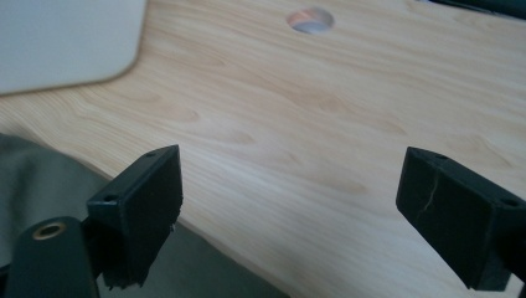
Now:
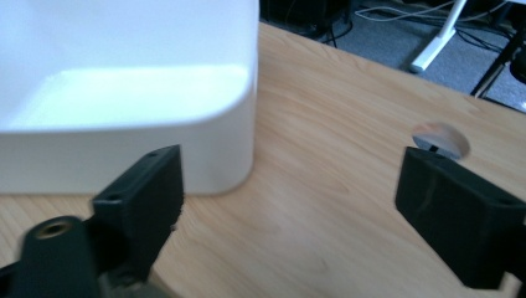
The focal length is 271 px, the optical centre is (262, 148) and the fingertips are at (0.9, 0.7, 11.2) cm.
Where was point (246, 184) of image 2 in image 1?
[132, 71]
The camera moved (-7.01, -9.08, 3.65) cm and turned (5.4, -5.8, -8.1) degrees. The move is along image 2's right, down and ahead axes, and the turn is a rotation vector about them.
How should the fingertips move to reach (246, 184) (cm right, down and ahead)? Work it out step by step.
Same point in image 1: (132, 71)
Lens distortion: small
With the camera's turn undone = (132, 71) rotated by (-5.4, 5.8, 8.1) degrees = (176, 86)
Parallax in y = 86 - 184 = -98 px
Pixels from centre = 86 - 148 = -62 px
Depth = (focal length × move down - pixels from centre × move ahead) / parallax = (271 × (-9.08) - (-62) × 3.65) / (-98) = (-2460.68 - (-226.3)) / (-98) = -2234.38 / (-98) = 22.8 cm
Right of the camera = (x - centre x) × depth / focal length = (246 - 262) × 22.8 / 271 = -1.3 cm
Down from the camera = (y - centre y) × depth / focal length = (184 - 148) × 22.8 / 271 = 3.0 cm
Offset = (right, down, depth) - fingertips = (-1.3, 3.0, 22.8) - (0.9, 0.7, 11.2) = (-2.2, 2.3, 11.6) cm
Between the fingers? no
